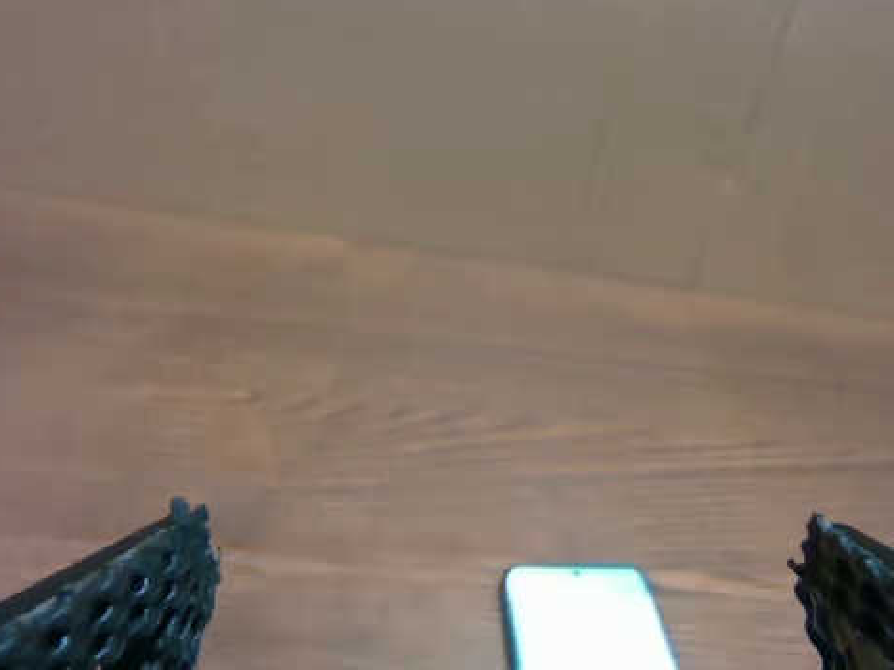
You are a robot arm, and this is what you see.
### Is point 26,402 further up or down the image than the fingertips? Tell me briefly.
Point 26,402 is further up in the image.

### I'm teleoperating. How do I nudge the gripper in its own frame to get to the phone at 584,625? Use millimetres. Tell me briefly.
Move 34mm to the right, 183mm down and 131mm forward.

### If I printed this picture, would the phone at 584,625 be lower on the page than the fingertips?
Yes.

